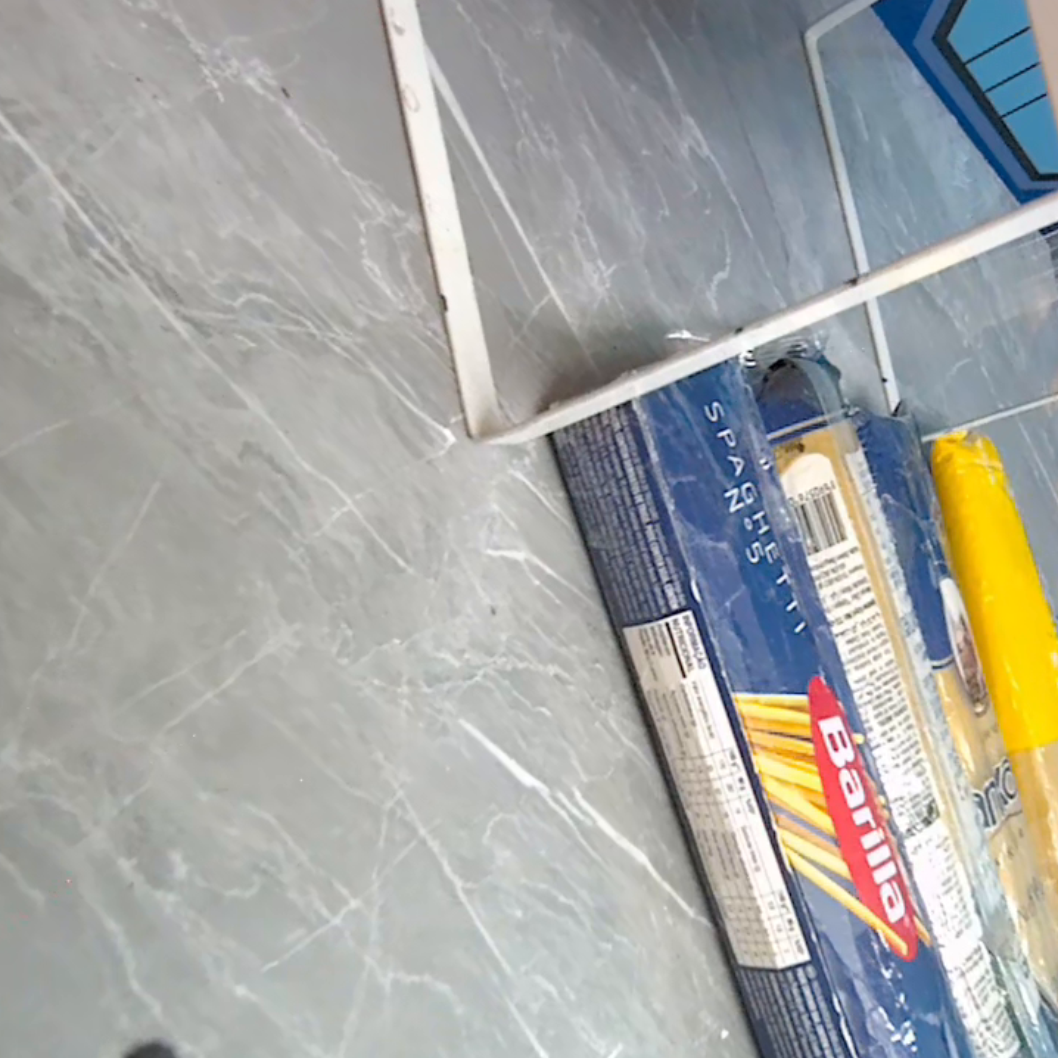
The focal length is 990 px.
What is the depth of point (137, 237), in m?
0.20
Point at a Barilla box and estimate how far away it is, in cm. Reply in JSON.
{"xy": [668, 463], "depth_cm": 26.7}
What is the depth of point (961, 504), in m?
0.49
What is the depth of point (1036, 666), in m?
0.49
